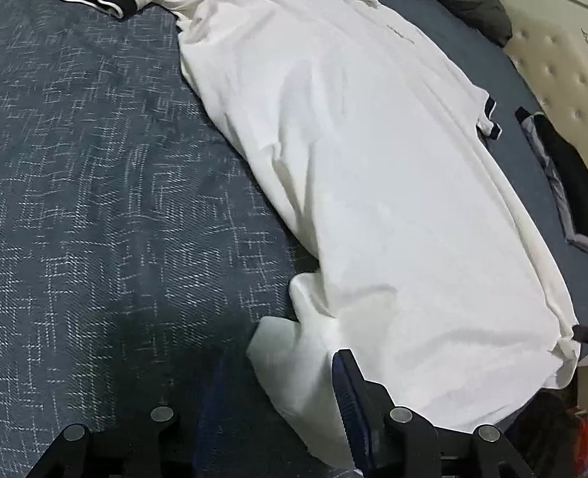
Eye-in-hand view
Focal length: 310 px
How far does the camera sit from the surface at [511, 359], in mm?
I'd estimate 232 millimeters.
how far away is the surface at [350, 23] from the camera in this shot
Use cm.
The depth is 31.8 centimeters.
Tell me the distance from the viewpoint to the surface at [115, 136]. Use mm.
It's about 151 millimeters away.
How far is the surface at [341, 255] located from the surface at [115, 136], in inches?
roughly 5.8 inches
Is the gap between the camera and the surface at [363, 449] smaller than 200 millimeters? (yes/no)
yes
